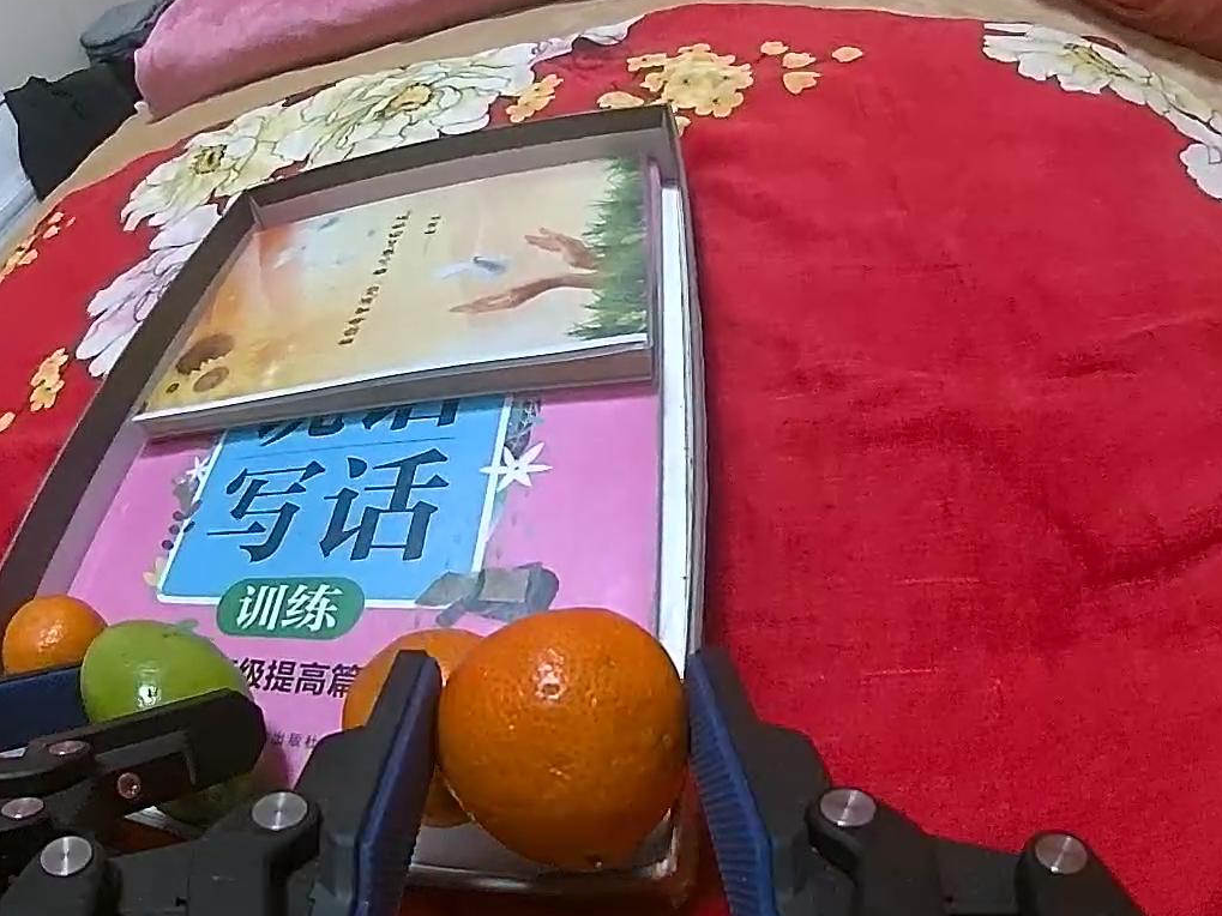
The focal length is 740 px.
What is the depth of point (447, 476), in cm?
21.7
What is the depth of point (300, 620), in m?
0.20
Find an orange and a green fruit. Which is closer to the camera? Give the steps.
Orange: pixel (564, 715), depth ≈ 10.0 cm
Green fruit: pixel (138, 666), depth ≈ 14.8 cm
Comparison: 10.0 < 14.8
Closer to the camera: orange
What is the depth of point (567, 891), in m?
0.11
